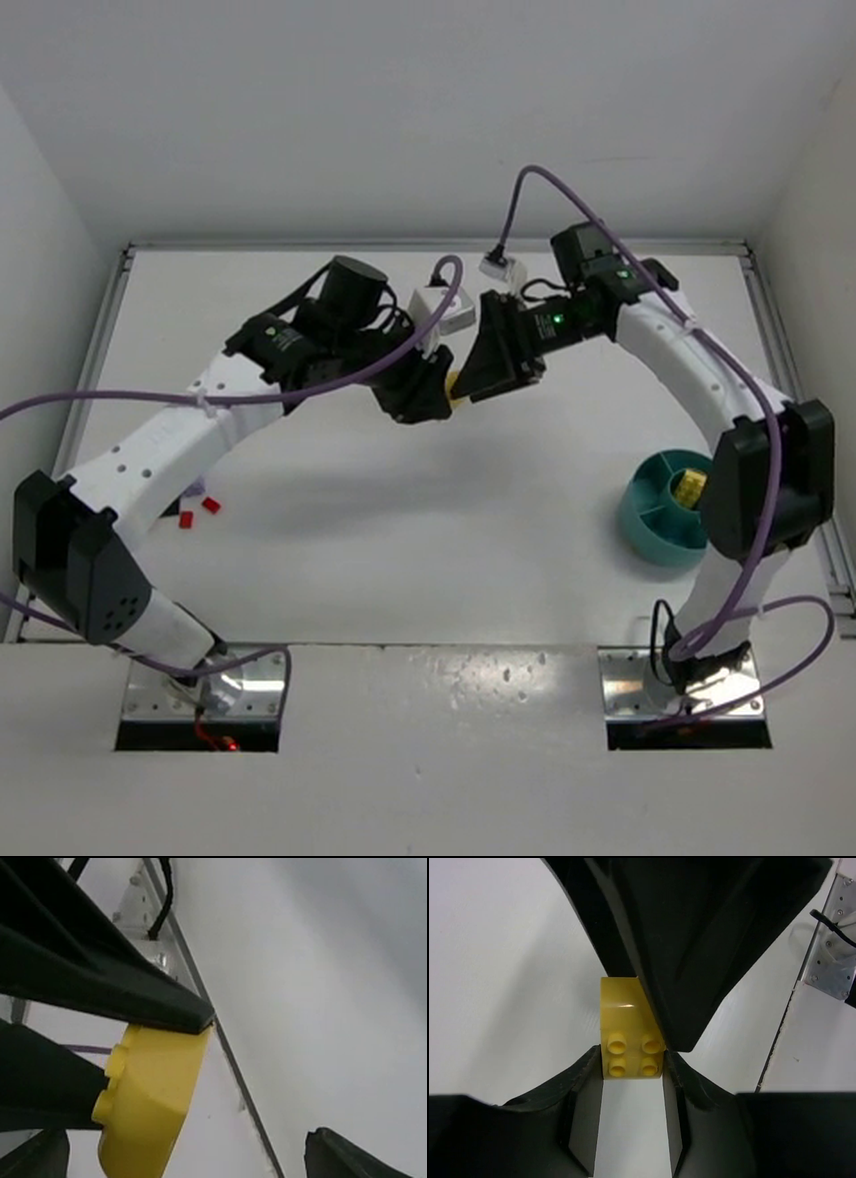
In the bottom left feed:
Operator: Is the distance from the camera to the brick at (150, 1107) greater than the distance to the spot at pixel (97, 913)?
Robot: no
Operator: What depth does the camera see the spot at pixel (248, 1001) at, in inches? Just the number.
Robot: 19.2
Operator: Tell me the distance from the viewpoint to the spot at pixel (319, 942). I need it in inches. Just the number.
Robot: 16.4
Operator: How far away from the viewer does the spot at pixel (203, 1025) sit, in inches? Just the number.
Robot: 5.9
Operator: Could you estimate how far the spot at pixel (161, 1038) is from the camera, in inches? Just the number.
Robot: 5.7
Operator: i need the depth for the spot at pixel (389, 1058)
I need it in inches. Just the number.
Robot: 14.4
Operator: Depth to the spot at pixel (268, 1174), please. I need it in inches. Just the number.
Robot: 18.2
